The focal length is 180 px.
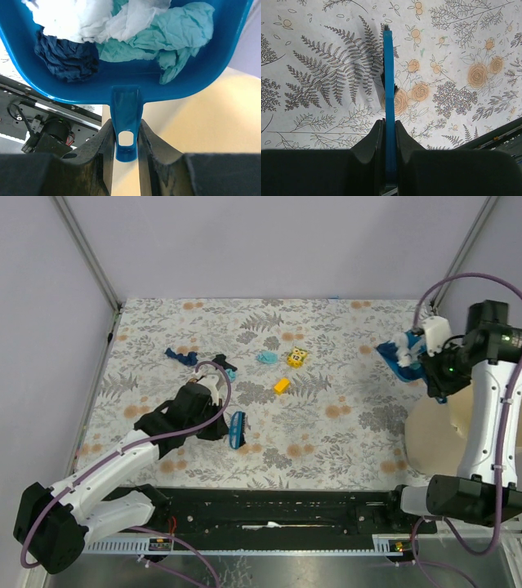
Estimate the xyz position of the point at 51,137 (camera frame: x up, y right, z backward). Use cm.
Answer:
(-7.4, -14.9, -32.8)

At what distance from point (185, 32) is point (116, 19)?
0.037 meters

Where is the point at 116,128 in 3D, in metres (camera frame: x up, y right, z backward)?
(-0.021, -0.010, -0.121)

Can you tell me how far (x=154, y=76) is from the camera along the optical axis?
12.1cm

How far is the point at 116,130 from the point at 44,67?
6.1 cm

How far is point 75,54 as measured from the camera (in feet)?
0.322

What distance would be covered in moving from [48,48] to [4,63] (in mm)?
348

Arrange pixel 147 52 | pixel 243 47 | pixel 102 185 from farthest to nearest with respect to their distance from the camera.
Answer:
pixel 243 47 > pixel 147 52 > pixel 102 185

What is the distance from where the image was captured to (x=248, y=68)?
0.397 m

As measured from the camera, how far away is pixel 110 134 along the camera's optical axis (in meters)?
0.107

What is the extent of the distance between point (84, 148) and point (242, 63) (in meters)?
0.440

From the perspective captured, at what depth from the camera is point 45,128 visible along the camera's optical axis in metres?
0.376

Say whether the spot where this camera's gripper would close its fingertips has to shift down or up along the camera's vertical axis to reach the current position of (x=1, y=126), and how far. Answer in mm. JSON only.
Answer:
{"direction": "down", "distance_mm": 49}

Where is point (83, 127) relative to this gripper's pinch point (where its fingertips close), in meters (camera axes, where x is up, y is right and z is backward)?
(-0.054, -0.115, -0.293)

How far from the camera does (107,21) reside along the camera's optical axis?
8.5 cm

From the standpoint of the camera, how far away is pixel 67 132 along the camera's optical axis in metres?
0.415

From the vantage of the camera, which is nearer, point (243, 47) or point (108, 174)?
point (108, 174)

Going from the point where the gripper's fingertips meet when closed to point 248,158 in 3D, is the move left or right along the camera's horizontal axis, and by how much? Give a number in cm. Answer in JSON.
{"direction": "right", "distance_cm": 2.6}

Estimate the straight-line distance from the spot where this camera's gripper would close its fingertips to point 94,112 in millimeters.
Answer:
306

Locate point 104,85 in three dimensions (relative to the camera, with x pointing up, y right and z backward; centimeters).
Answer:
(0.8, -1.7, -11.5)

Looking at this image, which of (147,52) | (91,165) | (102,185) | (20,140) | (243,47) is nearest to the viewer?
(91,165)

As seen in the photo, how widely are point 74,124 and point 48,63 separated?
0.360 metres

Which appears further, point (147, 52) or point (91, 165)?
point (147, 52)

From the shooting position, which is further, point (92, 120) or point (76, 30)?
point (92, 120)

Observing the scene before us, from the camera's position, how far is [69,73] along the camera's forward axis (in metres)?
0.104

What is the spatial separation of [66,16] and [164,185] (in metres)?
0.080

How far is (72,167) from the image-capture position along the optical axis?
0.145 feet
